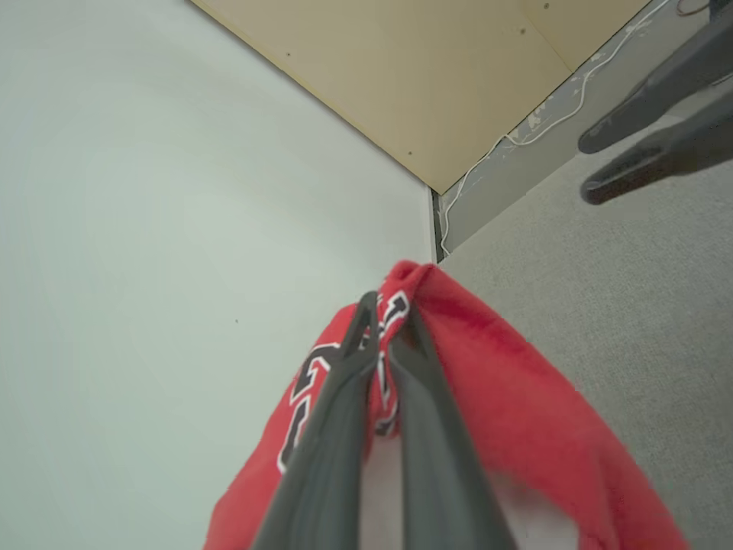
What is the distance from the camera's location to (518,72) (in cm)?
112.2

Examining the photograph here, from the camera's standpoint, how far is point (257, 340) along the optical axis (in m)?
0.633

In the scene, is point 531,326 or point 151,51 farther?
point 151,51

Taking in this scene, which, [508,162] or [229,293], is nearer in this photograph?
[229,293]

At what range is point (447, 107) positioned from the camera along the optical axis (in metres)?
1.214

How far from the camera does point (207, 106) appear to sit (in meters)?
0.901

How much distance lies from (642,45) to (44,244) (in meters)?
1.356

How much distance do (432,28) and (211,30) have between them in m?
0.672

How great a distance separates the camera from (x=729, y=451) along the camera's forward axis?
20.2 cm

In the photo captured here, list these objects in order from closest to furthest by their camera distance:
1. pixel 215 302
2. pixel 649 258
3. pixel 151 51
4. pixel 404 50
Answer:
pixel 649 258
pixel 215 302
pixel 151 51
pixel 404 50

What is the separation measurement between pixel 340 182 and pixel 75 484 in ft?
2.817

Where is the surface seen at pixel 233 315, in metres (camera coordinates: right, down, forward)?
(-0.224, 0.068, 0.634)

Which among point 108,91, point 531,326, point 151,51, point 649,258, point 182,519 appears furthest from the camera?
point 151,51

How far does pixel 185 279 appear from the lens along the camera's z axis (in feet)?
2.025

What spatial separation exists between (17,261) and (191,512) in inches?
15.61

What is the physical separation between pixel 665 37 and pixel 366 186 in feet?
2.819

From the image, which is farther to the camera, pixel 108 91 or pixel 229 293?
pixel 108 91

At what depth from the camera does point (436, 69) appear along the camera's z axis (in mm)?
1138

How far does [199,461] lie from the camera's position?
1.599 ft

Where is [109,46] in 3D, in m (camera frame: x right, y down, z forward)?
(-0.578, -0.514, 0.812)

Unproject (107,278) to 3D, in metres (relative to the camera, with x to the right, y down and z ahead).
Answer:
(-0.378, 0.005, 0.546)

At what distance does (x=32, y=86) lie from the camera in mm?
640

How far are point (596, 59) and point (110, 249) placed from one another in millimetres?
1320
